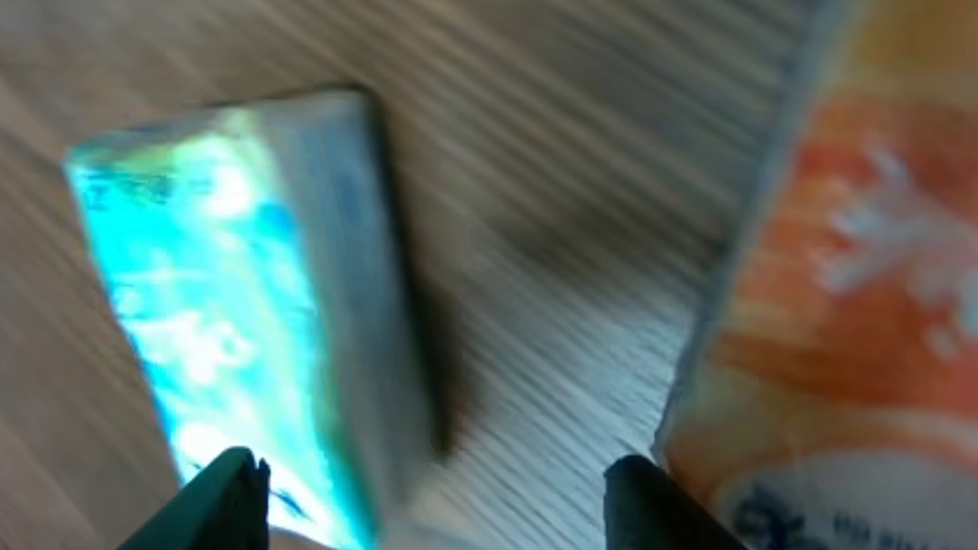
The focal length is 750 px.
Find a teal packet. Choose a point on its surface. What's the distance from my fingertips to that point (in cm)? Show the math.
Where the fingertips would meet: at (454, 491), depth: about 9.5 cm
Teal packet: at (234, 199), depth: about 11.2 cm
Ahead = object depth - fingertip depth = 11.2 - 9.5 = 1.7 cm
Right of the fingertips: about -3.3 cm
Down from the fingertips: about -3.7 cm
Distance = sqrt(ahead^2 + right^2 + down^2) = sqrt(1.7^2 + (-3.3)^2 + (-3.7)^2) = 5.2 cm
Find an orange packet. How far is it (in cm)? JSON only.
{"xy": [932, 430], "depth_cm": 7.4}
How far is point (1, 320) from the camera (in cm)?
23.3
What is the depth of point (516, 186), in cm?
11.9
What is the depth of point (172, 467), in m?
0.20
